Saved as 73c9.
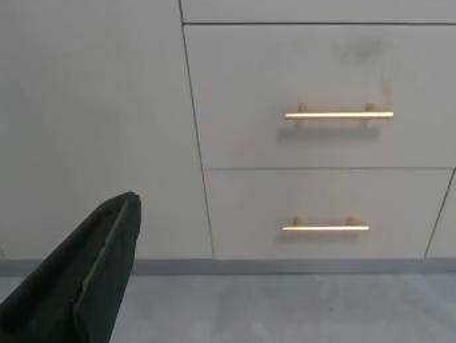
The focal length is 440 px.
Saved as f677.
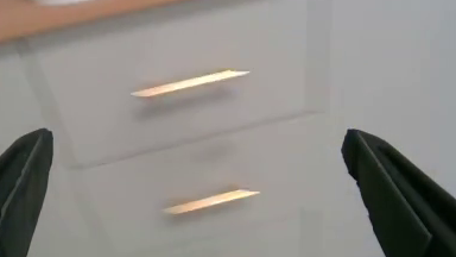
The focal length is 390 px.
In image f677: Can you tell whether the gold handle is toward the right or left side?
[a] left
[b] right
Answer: a
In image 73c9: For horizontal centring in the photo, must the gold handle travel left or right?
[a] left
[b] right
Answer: a
